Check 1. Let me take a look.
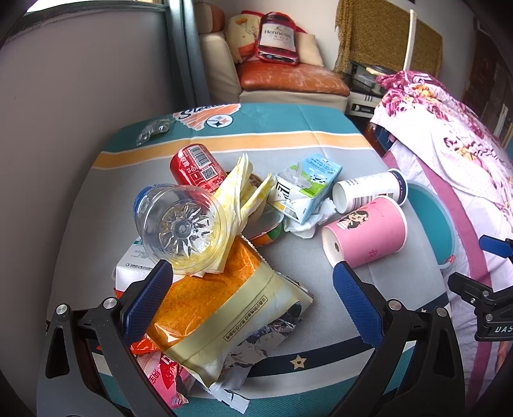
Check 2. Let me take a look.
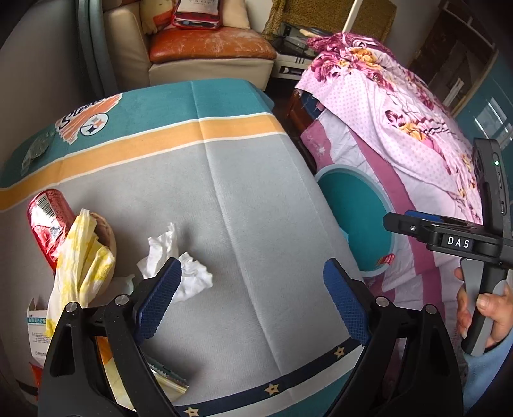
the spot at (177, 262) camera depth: 10.3cm
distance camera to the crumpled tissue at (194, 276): 15.7cm
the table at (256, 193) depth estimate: 24.1cm
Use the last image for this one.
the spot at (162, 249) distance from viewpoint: 15.9cm
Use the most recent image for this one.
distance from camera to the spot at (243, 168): 25.3cm
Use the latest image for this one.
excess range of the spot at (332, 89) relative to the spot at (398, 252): 7.3cm
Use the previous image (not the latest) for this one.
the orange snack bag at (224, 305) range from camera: 12.4cm
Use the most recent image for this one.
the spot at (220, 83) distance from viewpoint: 34.2cm
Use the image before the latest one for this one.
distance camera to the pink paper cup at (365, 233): 17.1cm
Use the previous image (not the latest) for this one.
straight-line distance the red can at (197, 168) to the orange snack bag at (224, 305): 15.3cm
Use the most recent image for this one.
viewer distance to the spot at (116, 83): 60.3cm
